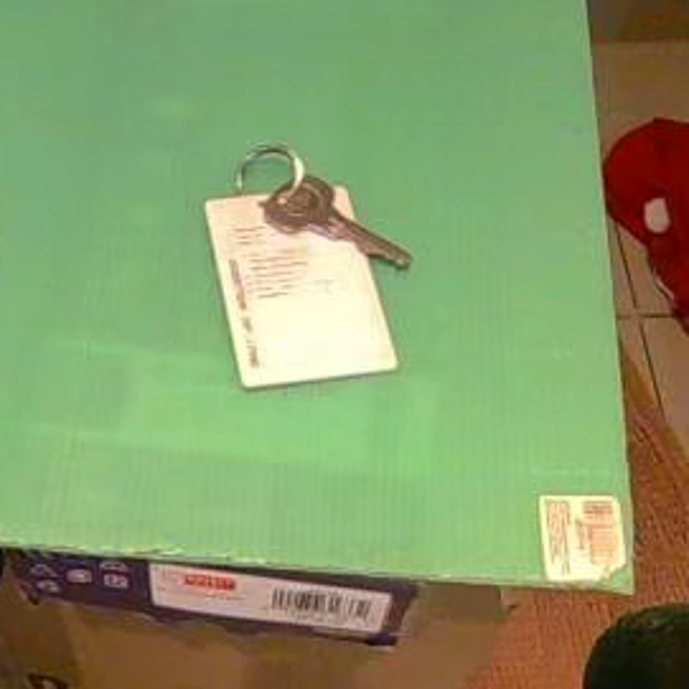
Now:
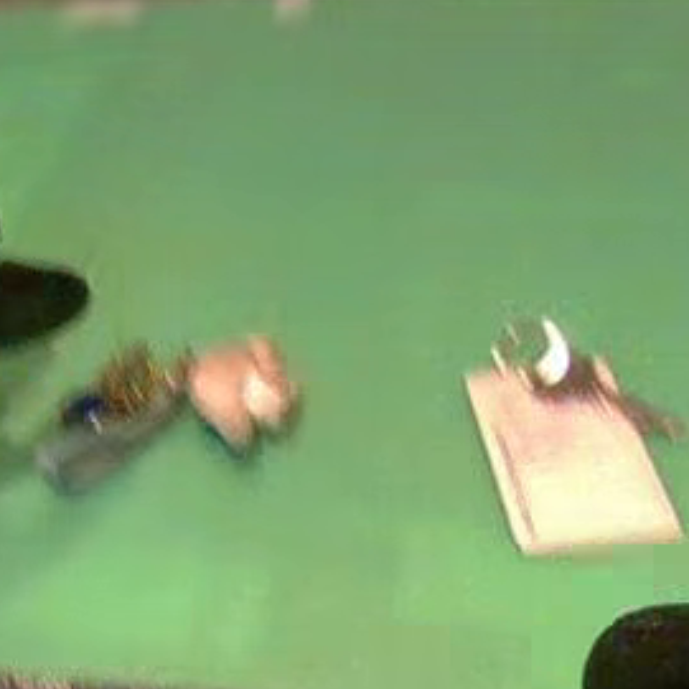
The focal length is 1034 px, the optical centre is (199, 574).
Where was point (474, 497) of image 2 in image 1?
[205, 326]
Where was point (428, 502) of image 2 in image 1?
[159, 331]
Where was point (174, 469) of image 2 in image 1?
out of view
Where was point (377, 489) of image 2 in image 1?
[109, 316]
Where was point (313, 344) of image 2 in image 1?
[50, 153]
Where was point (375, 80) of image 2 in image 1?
out of view
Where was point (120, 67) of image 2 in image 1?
out of view
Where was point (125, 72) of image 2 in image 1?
out of view
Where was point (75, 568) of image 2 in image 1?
out of view
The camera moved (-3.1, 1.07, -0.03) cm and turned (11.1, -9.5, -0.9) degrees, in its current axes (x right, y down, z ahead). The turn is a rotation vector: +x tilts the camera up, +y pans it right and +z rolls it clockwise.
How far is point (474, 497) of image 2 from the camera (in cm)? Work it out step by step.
In image 1: (205, 326)
Lens distortion: small
Without the rotation = (205, 326) rotated by (-11.1, 9.5, 0.9) degrees = (379, 531)
Parallax in x = 379 - 474 = -95 px
Pixels from centre = 379 - 199 = 180 px
Depth = (focal length * move right - pixels from centre * move ahead) / parallax = (1034 * (-3.1) - 180 * (-0.03)) / (-95) = (-3205.4 - (-5.4)) / (-95) = -3200 / (-95) = 33.7 cm
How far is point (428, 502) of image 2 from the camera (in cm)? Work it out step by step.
In image 1: (159, 331)
Lens distortion: small
Without the rotation = (159, 331) rotated by (-11.1, 9.5, 0.9) degrees = (333, 536)
Parallax in x = 333 - 428 = -95 px
Pixels from centre = 333 - 199 = 134 px
Depth = (focal length * move right - pixels from centre * move ahead) / parallax = (1034 * (-3.1) - 134 * (-0.03)) / (-95) = (-3205.4 - (-4.02)) / (-95) = -3201.38 / (-95) = 33.7 cm
